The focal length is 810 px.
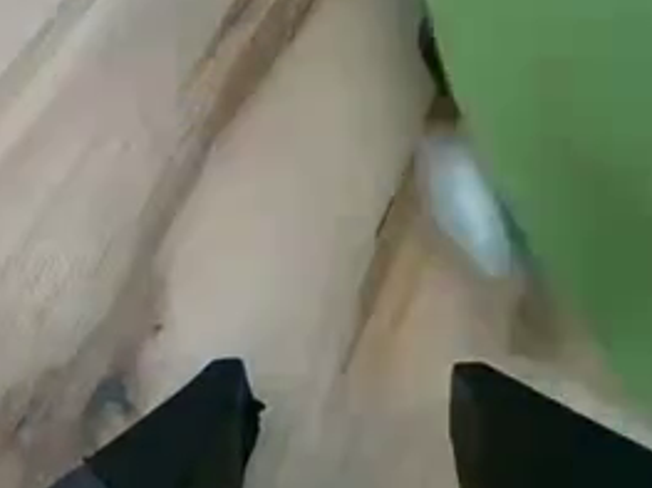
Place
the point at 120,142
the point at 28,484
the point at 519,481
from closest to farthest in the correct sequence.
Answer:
the point at 519,481
the point at 28,484
the point at 120,142

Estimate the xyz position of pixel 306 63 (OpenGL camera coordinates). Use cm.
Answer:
(-0.4, 3.1, -13.9)

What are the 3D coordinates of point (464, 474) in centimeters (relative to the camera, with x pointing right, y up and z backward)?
(1.6, -2.7, -9.3)

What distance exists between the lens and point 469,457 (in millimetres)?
92

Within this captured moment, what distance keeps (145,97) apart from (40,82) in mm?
16

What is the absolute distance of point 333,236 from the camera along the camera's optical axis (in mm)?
128

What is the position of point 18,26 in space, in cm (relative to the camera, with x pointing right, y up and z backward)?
(-4.9, 3.5, -12.5)

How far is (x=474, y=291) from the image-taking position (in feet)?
0.429

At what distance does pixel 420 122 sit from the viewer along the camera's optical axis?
0.462ft

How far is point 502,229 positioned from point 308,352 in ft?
0.126

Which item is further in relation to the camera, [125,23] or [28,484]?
[125,23]

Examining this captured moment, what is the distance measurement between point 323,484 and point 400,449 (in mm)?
13

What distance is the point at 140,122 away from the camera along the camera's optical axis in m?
0.125

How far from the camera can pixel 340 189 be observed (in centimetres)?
13.1

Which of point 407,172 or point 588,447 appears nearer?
point 588,447

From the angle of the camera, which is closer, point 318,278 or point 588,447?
point 588,447

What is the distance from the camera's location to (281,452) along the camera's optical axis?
0.369 ft

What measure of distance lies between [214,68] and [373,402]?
6.0cm

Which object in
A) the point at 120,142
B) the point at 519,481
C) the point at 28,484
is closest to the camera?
the point at 519,481

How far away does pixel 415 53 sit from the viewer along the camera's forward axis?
0.481 ft

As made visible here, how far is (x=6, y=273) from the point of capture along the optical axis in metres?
0.110

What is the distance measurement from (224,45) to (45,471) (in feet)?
0.244

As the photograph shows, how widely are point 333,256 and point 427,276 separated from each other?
16 mm
